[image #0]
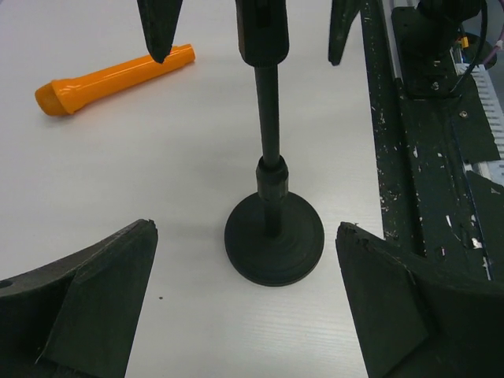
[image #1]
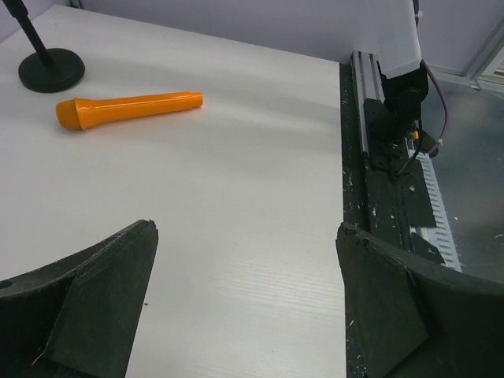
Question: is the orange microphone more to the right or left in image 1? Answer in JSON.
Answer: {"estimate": "left"}

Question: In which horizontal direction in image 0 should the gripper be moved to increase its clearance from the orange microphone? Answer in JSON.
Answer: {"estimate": "right"}

